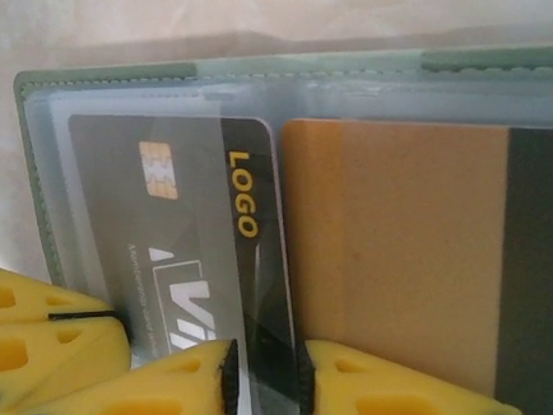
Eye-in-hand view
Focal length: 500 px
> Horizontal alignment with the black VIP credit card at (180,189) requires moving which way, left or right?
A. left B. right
A.
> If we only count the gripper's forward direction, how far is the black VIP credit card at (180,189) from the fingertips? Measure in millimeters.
14 millimeters
